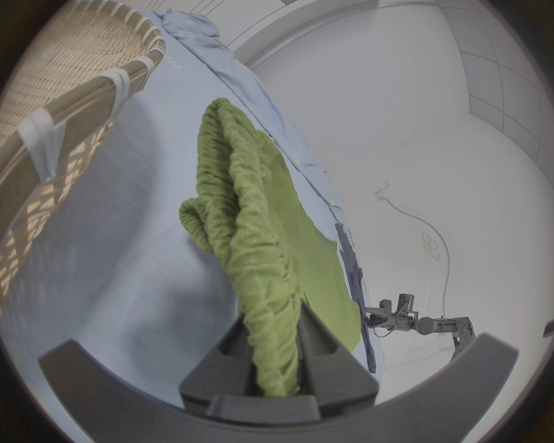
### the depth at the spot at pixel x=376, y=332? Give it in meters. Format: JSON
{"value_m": 0.689}

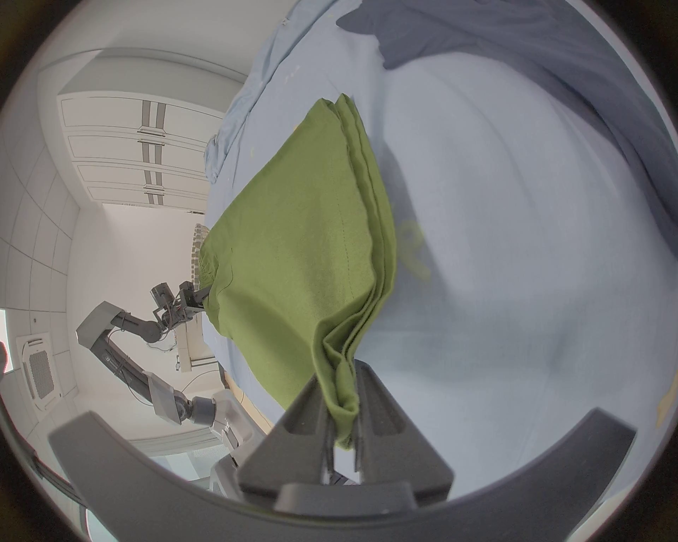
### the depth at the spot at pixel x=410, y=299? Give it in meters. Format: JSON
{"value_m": 0.102}

